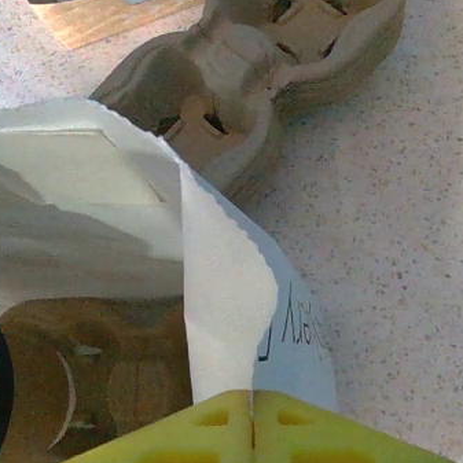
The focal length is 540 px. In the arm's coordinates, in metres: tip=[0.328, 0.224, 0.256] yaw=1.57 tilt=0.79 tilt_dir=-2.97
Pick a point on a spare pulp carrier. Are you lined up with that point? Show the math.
Spare pulp carrier: pixel (257, 36)
Where the gripper would land if lowered vertically: (326, 400)
Error right in the image ≈ -0.022 m
Error up in the image ≈ 0.198 m
Image right, in the arm's axes = (cos(yaw), sin(yaw)) = (cos(1.57), sin(1.57)) = (0.001, 1.000)
Image up, in the arm's axes = (-sin(yaw), cos(yaw)) = (-1.000, 0.001)
Move = error right × image right + error up × image up = -0.022 × (0.001, 1.000) + 0.198 × (-1.000, 0.001) = (-0.198, -0.022) m
Target = tip + move = (0.328, 0.224) + (-0.198, -0.022) = (0.130, 0.202) m
Length of the move = √((-0.198)² + (-0.022)²) = 0.199 m
Lined up (within 0.02 m)? 0.199 ≥ 0.02, so no
